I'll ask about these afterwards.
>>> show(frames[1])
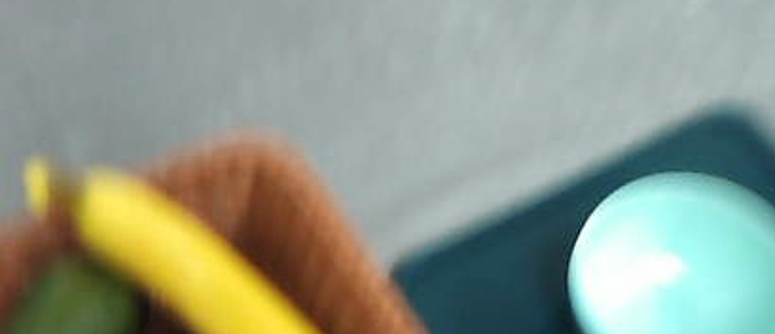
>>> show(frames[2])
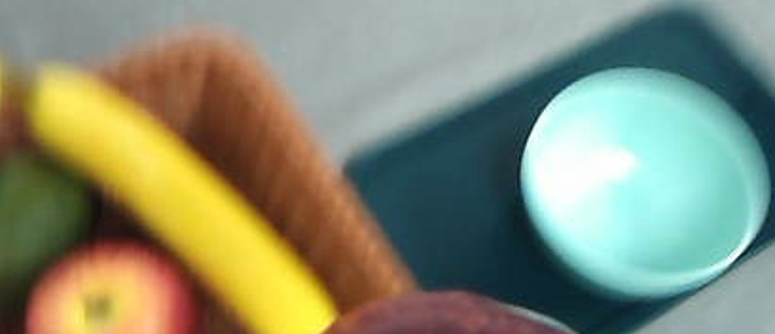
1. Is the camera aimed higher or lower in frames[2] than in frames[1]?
Lower
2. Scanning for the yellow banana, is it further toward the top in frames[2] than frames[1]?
Yes
